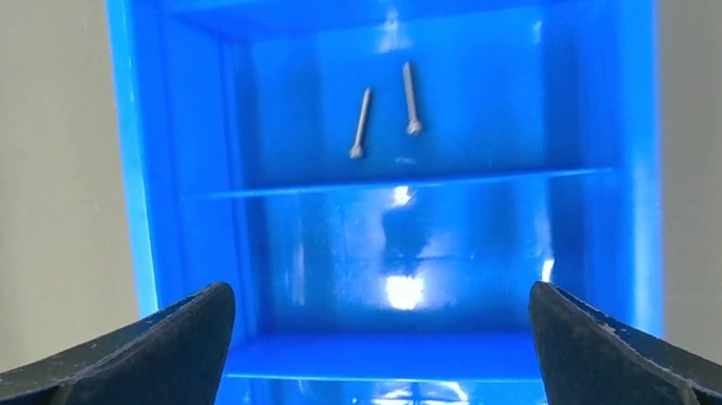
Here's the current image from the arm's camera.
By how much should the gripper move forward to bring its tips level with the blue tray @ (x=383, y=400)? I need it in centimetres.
2.1 cm.
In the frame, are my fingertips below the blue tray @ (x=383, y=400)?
No.
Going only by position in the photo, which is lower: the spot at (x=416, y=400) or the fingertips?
The spot at (x=416, y=400).
